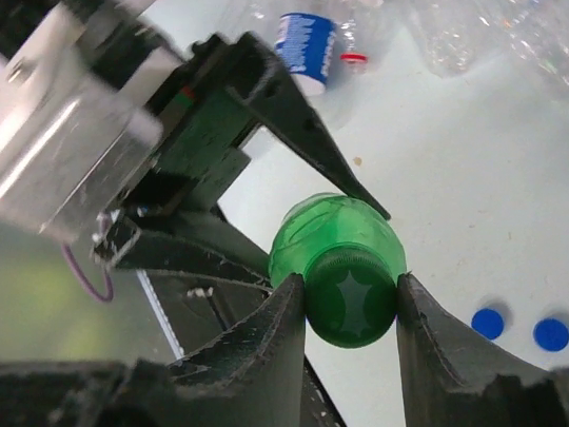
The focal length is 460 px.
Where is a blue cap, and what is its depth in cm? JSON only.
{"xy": [549, 331], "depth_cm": 41.3}
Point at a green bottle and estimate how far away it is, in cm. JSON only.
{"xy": [335, 245], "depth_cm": 15.8}
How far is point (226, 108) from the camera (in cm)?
17.8
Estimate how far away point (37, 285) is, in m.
0.600
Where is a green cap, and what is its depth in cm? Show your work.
Location: (348, 282)
Opposite edges: (350, 246), (350, 347)
Apparent size = 347 - 246 = 101 px
Actual size ≈ 3.1 cm
Depth = focal length · actual size / apparent size = 460 · 3.1 / 101 = 14.1 cm
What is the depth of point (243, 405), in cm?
6.9
